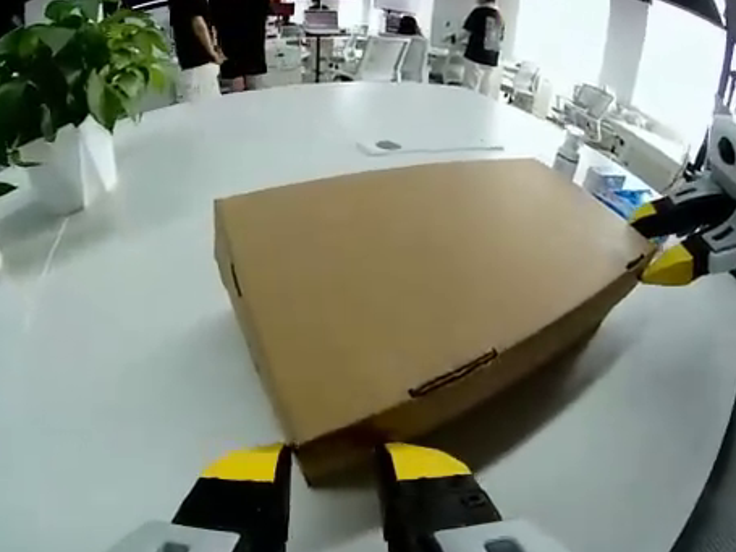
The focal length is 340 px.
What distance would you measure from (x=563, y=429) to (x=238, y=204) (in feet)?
0.837

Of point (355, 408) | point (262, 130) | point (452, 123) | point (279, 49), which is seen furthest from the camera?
point (279, 49)

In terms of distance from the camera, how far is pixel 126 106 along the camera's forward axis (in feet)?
0.992

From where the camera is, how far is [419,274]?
14.8cm

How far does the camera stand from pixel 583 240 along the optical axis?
0.617ft

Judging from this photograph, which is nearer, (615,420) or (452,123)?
(615,420)

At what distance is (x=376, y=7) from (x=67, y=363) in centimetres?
408.6

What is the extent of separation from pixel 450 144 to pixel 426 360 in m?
0.533

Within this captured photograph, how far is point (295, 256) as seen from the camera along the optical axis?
0.489 ft

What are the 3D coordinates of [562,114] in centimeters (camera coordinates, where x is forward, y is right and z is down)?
(325.2, 232.8, -192.4)

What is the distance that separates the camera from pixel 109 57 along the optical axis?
0.895 ft

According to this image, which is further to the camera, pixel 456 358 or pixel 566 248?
pixel 566 248

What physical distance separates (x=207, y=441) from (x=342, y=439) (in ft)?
0.388

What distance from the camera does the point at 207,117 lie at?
64.6 centimetres

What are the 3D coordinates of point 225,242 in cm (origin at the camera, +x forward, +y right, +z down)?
(16.2, -7.2, -1.8)

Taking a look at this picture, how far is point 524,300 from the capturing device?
0.470ft

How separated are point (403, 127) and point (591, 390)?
1.818 ft

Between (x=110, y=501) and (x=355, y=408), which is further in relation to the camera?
(x=110, y=501)

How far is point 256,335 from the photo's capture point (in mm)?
120

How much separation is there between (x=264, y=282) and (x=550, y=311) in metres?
0.127

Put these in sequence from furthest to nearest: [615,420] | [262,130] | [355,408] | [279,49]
[279,49], [262,130], [615,420], [355,408]

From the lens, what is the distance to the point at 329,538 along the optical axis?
5.44 inches

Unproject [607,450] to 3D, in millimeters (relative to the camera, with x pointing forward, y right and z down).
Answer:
(178, 177, 121)
